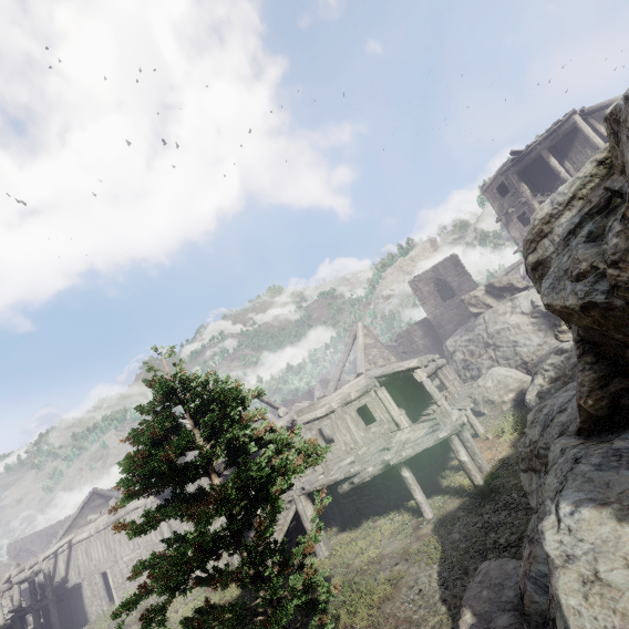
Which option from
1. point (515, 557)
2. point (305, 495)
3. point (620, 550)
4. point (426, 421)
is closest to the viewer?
point (620, 550)

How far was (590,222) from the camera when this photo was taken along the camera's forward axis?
15.2 ft

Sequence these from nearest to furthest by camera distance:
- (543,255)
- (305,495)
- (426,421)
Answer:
1. (543,255)
2. (305,495)
3. (426,421)

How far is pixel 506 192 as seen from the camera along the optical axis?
30152mm

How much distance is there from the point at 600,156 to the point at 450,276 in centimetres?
3674

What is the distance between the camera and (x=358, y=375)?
16891mm

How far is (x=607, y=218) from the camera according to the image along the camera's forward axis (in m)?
4.33

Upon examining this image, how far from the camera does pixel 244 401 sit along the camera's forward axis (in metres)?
8.39

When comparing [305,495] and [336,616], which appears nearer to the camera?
[336,616]

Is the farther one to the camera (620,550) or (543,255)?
(543,255)

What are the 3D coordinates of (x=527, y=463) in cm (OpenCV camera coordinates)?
(471, 332, 792)

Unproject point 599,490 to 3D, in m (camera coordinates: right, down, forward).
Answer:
(3.00, 1.86, 3.79)

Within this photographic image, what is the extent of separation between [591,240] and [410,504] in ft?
44.8

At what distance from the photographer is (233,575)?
21.0ft

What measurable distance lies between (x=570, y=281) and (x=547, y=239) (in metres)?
1.21

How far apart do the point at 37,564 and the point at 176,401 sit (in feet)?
93.2

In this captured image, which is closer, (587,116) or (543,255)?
(543,255)

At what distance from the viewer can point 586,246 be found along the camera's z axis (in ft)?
14.4

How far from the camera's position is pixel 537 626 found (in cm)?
532

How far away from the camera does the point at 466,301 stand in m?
26.2

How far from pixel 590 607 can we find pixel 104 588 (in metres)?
31.5

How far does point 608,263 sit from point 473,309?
23.6 metres

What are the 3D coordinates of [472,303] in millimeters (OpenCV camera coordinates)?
(11285, -678, 25849)
